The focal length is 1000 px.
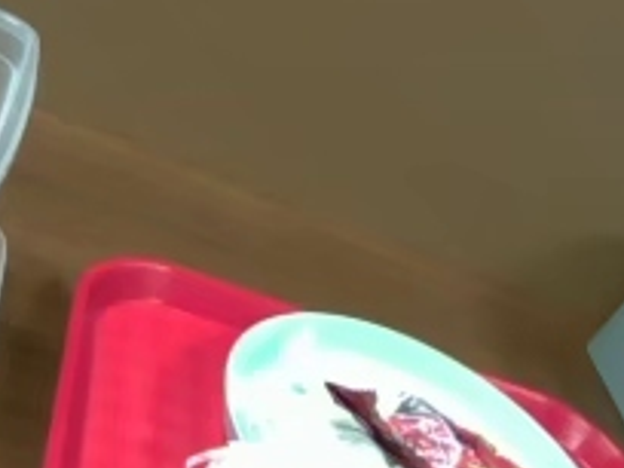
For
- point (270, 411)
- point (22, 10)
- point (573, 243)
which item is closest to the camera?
point (270, 411)

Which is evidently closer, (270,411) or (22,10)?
(270,411)

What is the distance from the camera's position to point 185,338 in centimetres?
45.0

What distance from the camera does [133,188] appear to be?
56.6cm

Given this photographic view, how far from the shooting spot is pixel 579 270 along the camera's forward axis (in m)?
0.688

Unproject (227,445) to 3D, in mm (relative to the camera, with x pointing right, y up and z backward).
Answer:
(-33, -82, -381)

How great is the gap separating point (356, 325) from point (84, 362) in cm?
14.3

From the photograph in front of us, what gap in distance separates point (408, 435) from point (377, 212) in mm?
244

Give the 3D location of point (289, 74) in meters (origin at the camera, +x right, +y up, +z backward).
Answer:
(-0.015, 0.094, -0.601)

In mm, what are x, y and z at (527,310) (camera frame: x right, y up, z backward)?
(143, -52, -674)

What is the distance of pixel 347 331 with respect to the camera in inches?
18.91

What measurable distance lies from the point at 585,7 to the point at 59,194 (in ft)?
1.060

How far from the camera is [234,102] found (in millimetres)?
604

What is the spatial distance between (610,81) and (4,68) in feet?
1.256

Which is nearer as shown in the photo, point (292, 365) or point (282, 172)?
point (292, 365)

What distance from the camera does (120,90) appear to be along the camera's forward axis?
0.593m

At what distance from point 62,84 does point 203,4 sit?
0.096m

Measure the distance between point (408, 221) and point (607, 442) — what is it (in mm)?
202

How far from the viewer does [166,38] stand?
0.581 m

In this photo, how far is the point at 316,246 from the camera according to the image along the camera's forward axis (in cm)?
61.0

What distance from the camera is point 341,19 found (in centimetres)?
58.7

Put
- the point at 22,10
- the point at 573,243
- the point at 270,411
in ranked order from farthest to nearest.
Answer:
the point at 573,243, the point at 22,10, the point at 270,411
